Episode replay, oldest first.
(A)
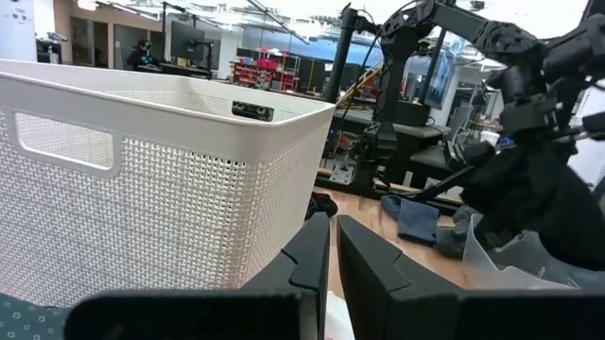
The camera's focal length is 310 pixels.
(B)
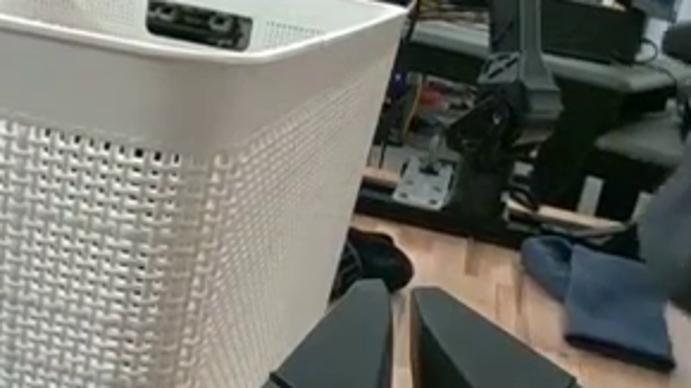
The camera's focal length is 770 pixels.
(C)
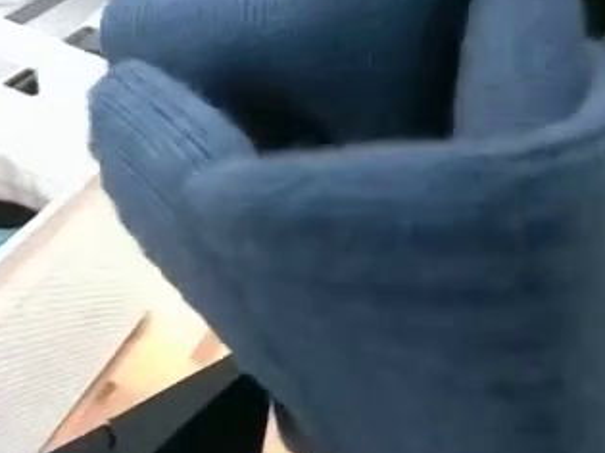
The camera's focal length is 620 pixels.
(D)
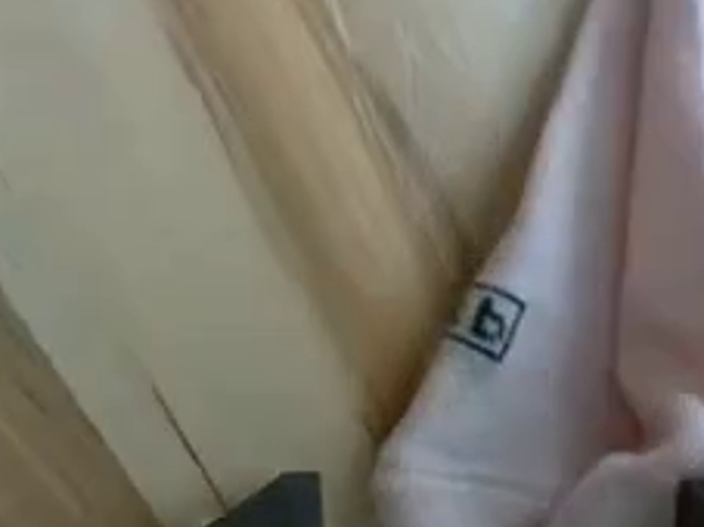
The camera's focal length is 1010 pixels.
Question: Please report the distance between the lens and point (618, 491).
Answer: about 107 mm

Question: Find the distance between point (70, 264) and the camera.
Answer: about 99 mm

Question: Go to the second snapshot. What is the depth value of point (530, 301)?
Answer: about 608 mm

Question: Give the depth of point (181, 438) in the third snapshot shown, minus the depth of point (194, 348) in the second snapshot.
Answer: -138 mm

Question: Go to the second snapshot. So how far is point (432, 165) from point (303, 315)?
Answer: about 448 mm

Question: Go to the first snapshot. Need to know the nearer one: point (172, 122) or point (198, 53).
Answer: point (172, 122)

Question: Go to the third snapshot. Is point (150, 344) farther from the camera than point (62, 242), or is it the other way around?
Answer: point (150, 344)

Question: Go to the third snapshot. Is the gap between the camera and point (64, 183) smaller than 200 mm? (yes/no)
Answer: no

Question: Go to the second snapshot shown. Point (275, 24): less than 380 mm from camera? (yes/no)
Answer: no

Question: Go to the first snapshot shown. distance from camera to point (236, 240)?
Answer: about 208 mm

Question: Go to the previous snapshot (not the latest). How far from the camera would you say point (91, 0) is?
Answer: about 2417 mm

